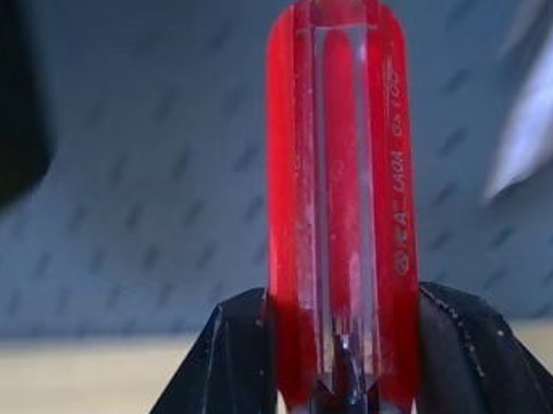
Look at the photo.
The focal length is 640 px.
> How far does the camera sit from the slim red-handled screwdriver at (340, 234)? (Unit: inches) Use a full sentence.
The estimated depth of the slim red-handled screwdriver at (340, 234) from the camera is 3.8 in.
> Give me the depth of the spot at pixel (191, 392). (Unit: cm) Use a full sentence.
The camera is separated from the spot at pixel (191, 392) by 7.3 cm.
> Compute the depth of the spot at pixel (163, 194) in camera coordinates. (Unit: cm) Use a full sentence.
The spot at pixel (163, 194) lies at roughly 25.9 cm from the camera.
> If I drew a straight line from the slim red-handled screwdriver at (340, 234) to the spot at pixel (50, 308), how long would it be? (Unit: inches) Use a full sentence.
The distance of the slim red-handled screwdriver at (340, 234) from the spot at pixel (50, 308) is about 10.3 in.
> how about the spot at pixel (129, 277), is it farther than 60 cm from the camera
nope
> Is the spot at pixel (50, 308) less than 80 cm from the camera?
yep
